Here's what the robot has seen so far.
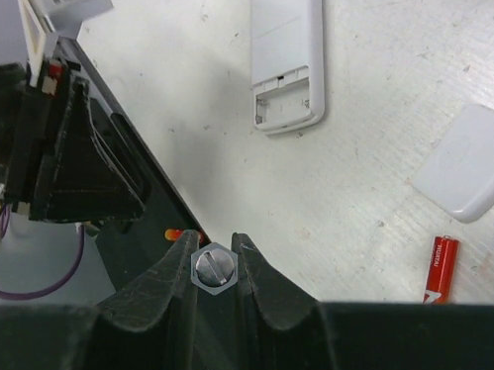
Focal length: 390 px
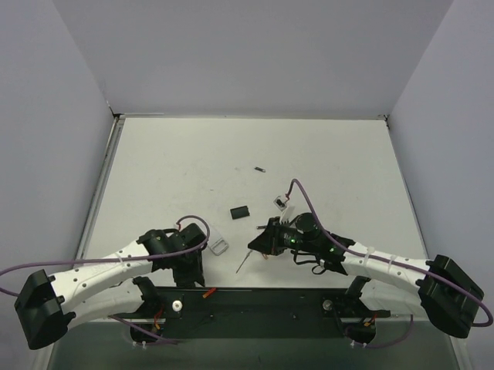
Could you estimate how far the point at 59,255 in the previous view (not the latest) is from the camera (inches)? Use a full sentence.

The z-distance from the camera to the point at 59,255 in the previous view (not the latest) is 21.2 in.

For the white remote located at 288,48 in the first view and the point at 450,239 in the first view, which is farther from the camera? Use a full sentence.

Of the white remote located at 288,48 in the first view and the point at 450,239 in the first view, the camera is farther from the white remote located at 288,48 in the first view.

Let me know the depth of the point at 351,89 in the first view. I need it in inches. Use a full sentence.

Along the camera's viewing axis, the point at 351,89 in the first view is 9.5 in out.

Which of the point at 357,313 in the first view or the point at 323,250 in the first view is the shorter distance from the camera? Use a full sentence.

Comparing the point at 357,313 in the first view with the point at 323,250 in the first view, the nearer to the camera is the point at 357,313 in the first view.

